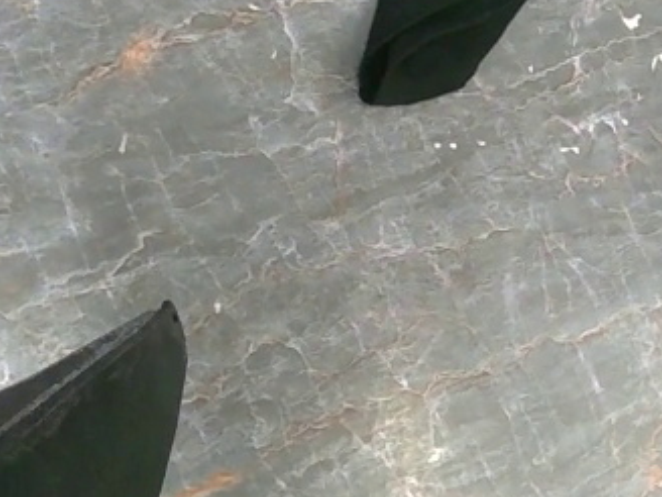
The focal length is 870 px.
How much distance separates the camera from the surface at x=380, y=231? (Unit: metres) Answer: 0.365 metres.
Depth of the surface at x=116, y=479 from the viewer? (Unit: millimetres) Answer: Around 121 millimetres.
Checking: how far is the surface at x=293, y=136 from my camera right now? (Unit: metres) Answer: The camera is 0.362 metres from the surface at x=293, y=136.
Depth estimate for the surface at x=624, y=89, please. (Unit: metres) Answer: 0.402 metres, roughly.
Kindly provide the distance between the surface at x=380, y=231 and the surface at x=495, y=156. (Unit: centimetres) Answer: Just about 6.4 centimetres.
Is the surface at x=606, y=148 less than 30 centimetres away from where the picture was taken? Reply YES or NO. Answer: NO
